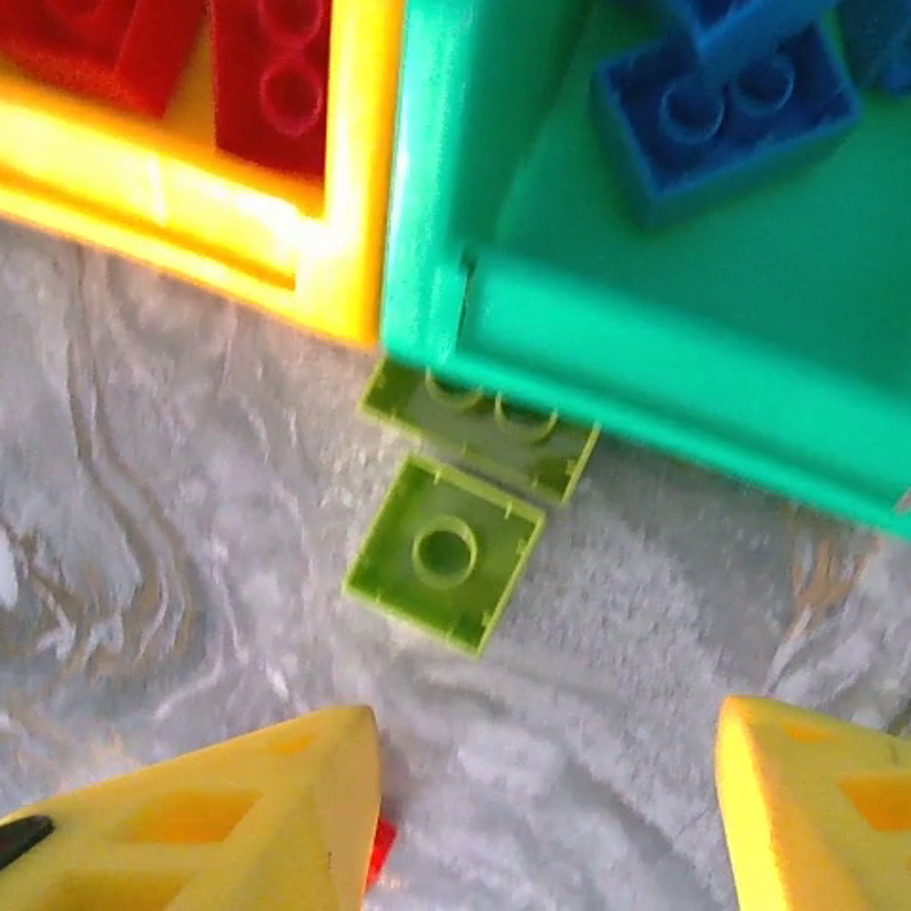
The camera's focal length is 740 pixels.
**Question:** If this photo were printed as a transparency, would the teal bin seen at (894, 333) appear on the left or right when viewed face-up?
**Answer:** Right.

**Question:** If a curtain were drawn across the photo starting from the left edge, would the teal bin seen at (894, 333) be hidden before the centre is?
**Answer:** No.

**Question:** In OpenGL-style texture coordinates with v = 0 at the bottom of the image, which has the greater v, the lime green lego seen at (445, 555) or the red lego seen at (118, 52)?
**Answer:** The red lego.

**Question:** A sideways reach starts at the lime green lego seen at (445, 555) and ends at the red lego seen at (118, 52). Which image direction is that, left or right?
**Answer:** Left.

